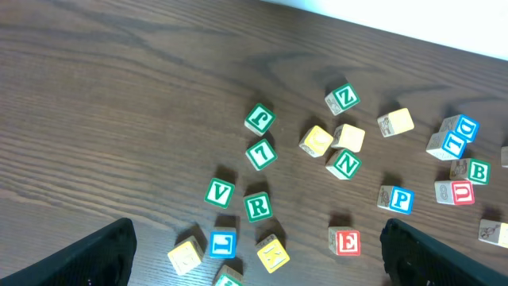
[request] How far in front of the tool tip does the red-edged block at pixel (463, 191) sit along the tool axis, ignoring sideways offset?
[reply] 0.208 m.
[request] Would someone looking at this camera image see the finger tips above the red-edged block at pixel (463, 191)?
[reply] No.
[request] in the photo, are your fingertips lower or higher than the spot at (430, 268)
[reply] Higher.
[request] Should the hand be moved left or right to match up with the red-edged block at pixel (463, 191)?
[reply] Right.
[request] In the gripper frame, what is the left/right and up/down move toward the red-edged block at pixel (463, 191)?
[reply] 0.277 m right / 0.136 m down.
